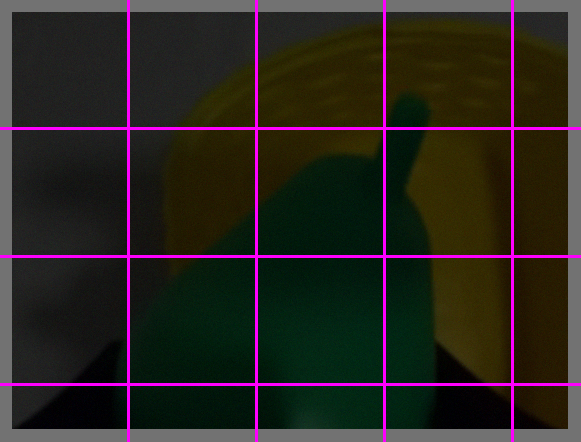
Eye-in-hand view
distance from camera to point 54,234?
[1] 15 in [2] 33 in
1
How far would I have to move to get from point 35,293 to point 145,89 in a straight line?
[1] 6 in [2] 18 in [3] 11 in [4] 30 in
1
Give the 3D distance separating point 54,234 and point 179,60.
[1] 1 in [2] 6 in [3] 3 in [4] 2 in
2
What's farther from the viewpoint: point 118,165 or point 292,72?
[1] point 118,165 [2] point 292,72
1
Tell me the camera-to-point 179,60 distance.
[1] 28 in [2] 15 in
2
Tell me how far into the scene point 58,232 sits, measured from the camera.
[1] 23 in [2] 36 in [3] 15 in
3
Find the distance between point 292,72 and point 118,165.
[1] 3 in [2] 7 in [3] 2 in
2
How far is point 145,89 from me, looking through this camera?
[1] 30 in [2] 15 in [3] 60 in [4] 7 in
2
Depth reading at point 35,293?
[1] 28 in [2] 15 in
2
